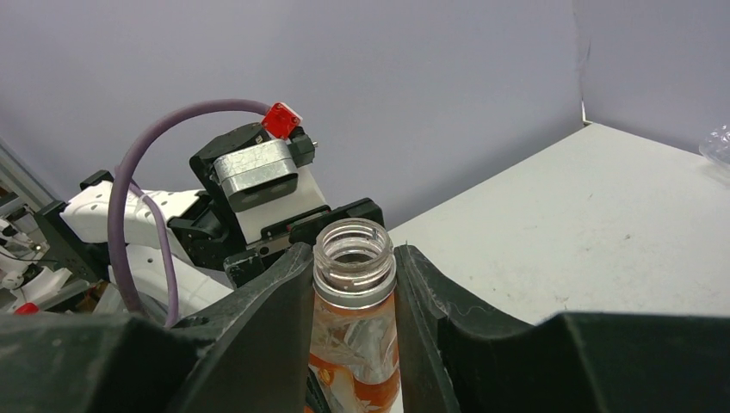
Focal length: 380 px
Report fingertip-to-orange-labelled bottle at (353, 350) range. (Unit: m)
0.037
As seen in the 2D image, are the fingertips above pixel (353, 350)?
yes
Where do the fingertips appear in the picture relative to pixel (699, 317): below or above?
above
